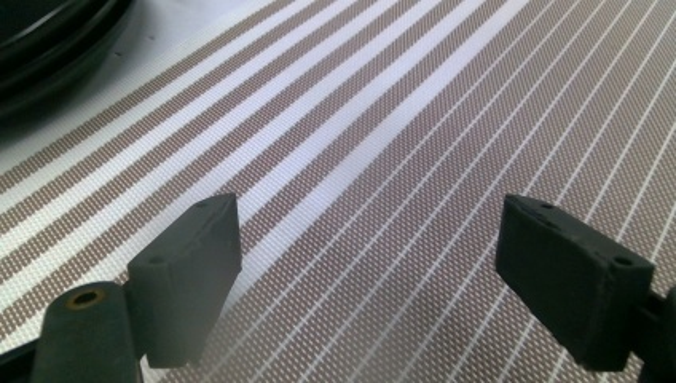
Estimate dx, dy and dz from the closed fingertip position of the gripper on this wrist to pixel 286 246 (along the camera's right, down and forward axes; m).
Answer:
(-0.030, 0.017, 0.032)

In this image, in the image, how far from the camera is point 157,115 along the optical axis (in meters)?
0.186

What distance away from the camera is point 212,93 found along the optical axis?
0.635 feet

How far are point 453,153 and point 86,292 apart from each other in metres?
0.149

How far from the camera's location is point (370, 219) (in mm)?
149

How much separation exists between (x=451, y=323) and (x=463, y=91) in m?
0.121

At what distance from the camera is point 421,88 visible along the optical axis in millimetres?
189

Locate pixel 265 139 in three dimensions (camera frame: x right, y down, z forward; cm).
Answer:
(-3.6, -2.5, 17.4)

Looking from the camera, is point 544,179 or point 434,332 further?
point 544,179

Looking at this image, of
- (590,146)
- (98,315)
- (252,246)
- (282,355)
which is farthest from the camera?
(590,146)

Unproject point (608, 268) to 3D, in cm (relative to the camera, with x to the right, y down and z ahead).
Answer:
(4.9, 1.4, 6.2)

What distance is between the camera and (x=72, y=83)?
0.663ft

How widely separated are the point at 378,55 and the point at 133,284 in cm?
18.2

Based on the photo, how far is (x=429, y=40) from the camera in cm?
21.0

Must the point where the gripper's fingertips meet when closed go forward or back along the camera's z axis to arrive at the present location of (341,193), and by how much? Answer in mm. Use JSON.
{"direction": "forward", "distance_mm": 44}

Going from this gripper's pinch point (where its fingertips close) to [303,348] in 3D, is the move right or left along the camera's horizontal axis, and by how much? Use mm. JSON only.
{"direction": "left", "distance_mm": 21}

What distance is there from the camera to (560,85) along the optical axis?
0.613ft

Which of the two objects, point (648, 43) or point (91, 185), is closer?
point (91, 185)

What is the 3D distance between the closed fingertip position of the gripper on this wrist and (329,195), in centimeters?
4.6

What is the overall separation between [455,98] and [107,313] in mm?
177

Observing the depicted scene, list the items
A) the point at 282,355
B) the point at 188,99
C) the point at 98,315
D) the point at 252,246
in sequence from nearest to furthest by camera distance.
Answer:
the point at 98,315 → the point at 282,355 → the point at 252,246 → the point at 188,99

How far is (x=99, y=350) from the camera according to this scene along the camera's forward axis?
0.049 m

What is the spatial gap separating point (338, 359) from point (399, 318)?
26mm

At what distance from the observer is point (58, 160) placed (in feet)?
0.567

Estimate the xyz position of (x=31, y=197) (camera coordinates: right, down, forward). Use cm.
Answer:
(-14.4, 0.3, 16.2)

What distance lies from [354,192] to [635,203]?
0.121 metres

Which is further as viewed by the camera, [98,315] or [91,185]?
[91,185]
